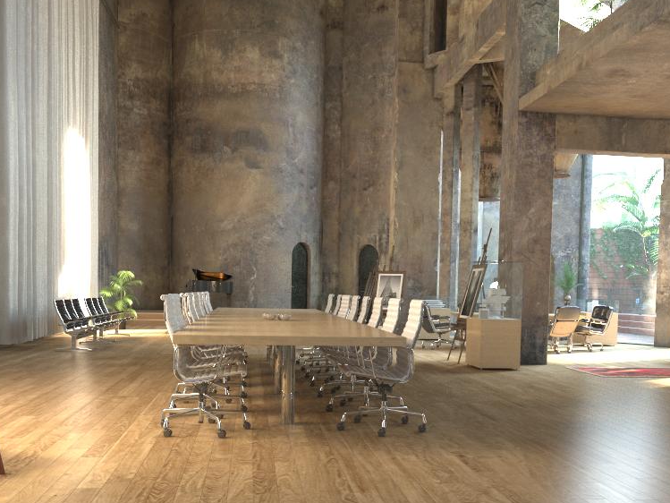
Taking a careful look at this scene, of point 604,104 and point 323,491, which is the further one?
point 604,104

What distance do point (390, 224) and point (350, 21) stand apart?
1039 centimetres

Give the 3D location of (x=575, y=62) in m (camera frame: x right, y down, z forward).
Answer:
(3.01, -2.35, 9.99)

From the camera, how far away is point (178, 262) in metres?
25.8

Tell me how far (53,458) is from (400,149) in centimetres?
1493

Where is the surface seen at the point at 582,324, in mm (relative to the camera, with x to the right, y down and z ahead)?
(5400, 1573, 16818)

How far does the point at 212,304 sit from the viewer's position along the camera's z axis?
2493 centimetres

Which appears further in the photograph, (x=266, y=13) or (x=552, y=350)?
(x=266, y=13)

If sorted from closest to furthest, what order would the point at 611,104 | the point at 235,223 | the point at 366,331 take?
the point at 366,331 → the point at 611,104 → the point at 235,223

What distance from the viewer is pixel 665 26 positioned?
8.19 metres

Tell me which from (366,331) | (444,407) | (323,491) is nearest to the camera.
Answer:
(323,491)

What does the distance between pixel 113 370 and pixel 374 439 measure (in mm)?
5372

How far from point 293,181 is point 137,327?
7360mm

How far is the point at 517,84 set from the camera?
1214 cm

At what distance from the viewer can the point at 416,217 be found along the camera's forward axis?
1893 cm

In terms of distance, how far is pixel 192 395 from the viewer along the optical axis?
6798 millimetres

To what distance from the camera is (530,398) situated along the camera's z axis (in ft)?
26.2

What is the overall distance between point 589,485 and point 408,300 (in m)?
14.5

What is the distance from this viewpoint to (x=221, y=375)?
5.68 meters

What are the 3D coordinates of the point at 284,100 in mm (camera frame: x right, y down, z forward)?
(-1574, -4674, 25480)

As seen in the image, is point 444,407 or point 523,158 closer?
point 444,407

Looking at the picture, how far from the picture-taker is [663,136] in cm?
1231

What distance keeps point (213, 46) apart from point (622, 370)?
1805 cm
